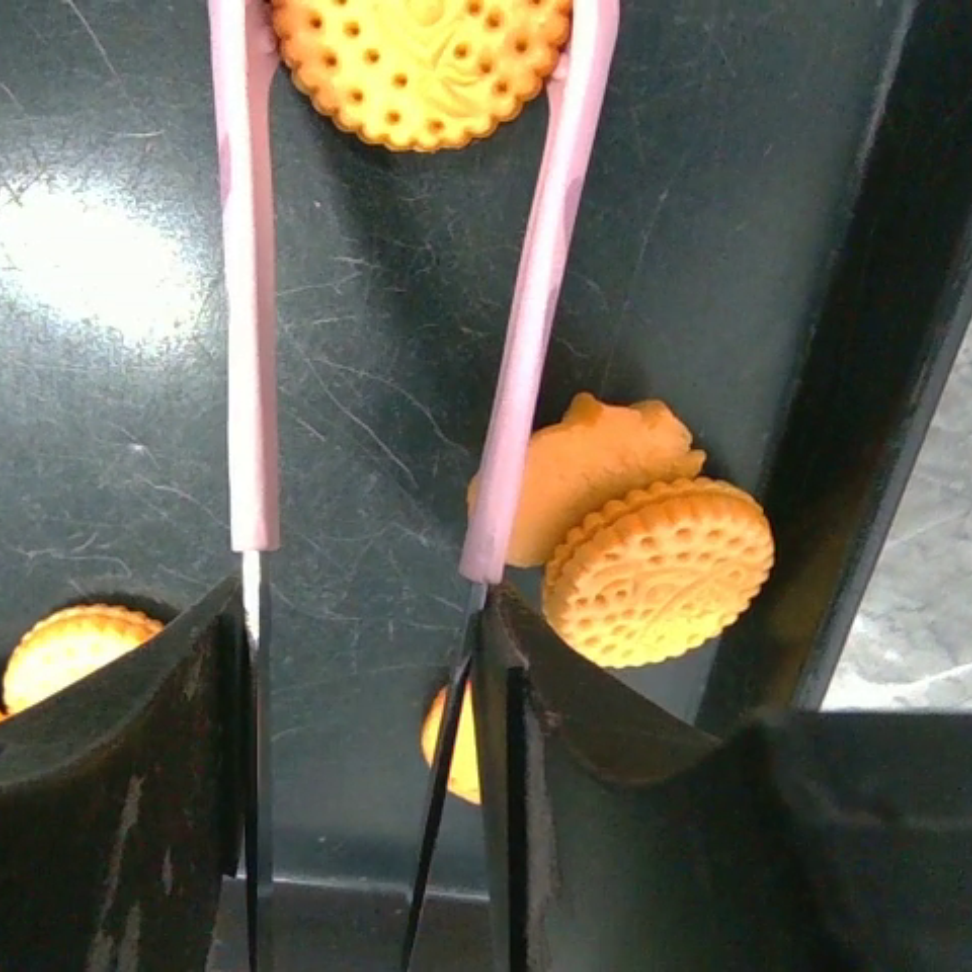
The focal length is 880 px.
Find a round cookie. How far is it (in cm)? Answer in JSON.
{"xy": [424, 71], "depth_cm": 13.4}
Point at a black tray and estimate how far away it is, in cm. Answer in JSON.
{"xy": [59, 406], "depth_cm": 18.3}
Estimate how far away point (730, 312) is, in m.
0.171
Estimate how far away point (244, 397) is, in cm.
12.6
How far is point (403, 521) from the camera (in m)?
0.193
